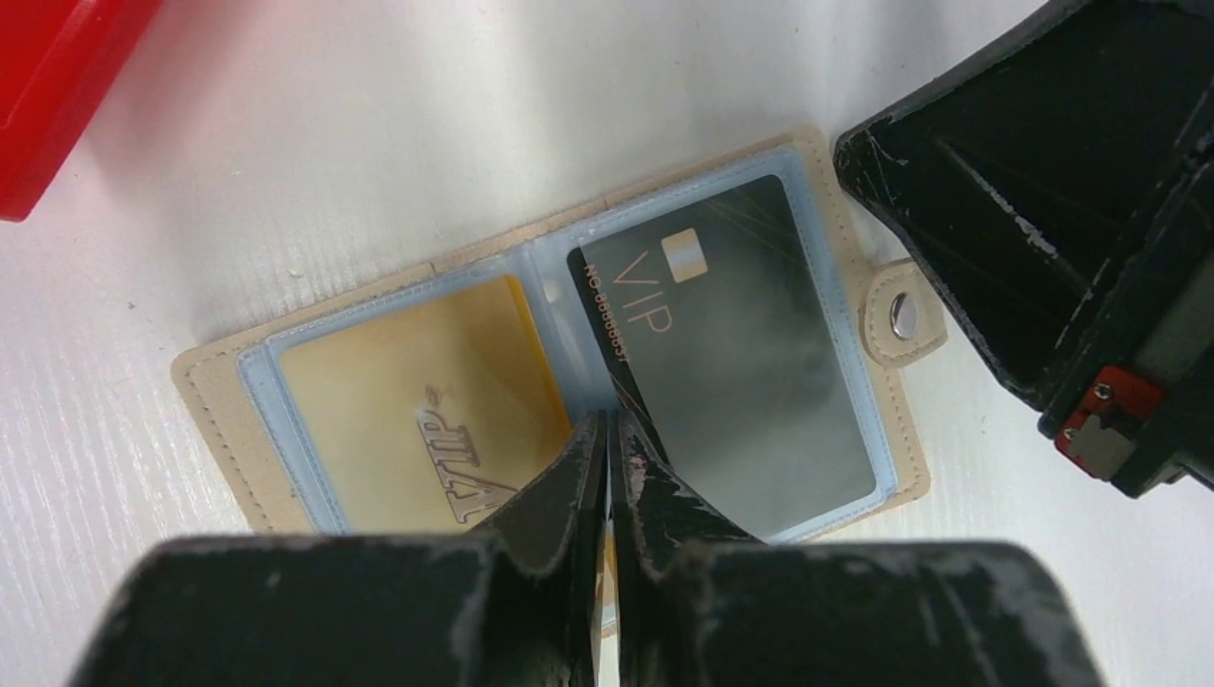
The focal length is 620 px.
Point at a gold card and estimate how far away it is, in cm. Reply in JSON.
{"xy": [423, 387], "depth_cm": 14.0}
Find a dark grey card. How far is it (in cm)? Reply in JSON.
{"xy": [693, 282], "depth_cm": 14.8}
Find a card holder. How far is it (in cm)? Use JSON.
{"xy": [288, 408], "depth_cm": 13.7}
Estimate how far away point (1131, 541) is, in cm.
19.0
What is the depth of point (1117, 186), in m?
0.09
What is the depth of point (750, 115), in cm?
15.4
